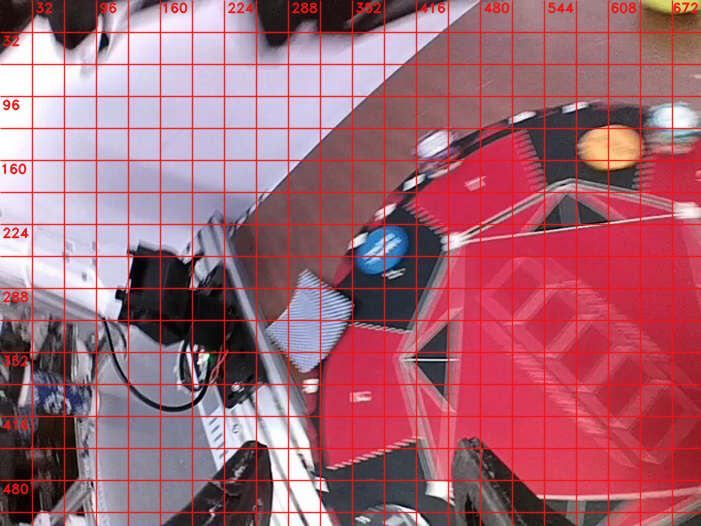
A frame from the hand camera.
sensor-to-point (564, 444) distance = 0.203 meters
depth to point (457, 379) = 0.266 meters
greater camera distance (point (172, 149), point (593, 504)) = point (172, 149)
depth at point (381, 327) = 0.323 meters
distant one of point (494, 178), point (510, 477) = point (494, 178)
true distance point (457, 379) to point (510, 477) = 0.208 meters
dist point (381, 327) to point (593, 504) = 0.225 meters
